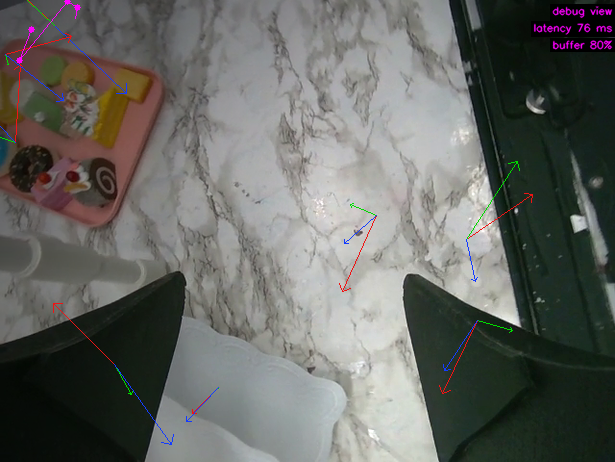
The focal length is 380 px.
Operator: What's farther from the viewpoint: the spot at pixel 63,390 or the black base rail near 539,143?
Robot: The black base rail near 539,143
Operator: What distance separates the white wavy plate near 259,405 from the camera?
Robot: About 0.393 metres
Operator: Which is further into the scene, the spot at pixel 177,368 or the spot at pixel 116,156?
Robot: The spot at pixel 116,156
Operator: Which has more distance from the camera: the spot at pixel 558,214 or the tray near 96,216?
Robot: The tray near 96,216
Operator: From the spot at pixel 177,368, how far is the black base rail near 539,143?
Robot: About 0.458 metres
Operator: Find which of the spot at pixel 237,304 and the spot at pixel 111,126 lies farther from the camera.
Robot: The spot at pixel 111,126
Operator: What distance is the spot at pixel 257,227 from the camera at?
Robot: About 0.436 metres
